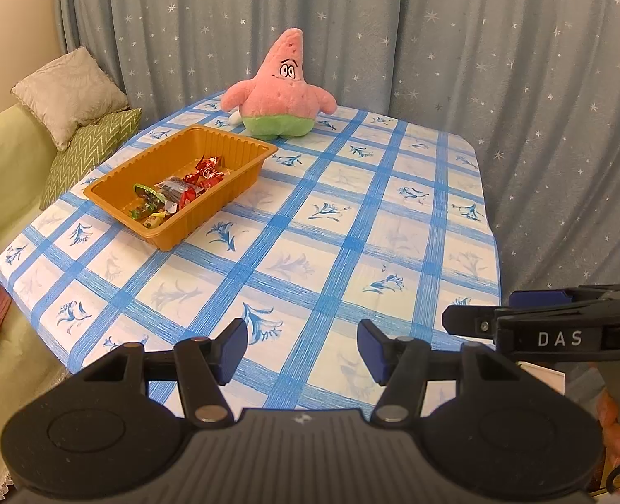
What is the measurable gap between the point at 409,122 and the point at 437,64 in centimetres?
20.1

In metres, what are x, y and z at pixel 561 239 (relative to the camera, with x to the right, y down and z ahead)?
(0.877, -0.040, 0.810)

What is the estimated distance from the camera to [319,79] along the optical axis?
0.895 metres

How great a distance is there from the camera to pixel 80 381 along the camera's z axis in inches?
2.33

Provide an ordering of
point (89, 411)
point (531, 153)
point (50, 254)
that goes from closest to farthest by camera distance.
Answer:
1. point (89, 411)
2. point (50, 254)
3. point (531, 153)

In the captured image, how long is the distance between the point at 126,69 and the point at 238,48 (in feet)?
1.992

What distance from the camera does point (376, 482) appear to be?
0.136 feet

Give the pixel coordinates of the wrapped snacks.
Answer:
(178, 191)

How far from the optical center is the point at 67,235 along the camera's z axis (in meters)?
0.408

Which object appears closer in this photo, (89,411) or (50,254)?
(89,411)

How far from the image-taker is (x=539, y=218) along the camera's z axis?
0.850 meters

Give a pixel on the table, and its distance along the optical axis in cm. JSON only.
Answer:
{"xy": [352, 240], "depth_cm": 43.9}

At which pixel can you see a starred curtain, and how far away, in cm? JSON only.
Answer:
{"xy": [517, 91], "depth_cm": 64.4}

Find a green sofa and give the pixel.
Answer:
[4, 174]

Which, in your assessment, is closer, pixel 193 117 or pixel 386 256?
pixel 386 256

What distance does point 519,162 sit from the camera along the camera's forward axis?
784 mm

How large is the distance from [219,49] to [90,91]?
624 mm

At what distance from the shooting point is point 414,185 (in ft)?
1.800

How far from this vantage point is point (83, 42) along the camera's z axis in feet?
3.017

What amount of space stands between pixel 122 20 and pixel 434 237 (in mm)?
1392

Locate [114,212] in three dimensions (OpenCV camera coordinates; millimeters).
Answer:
(-266, -54, 358)
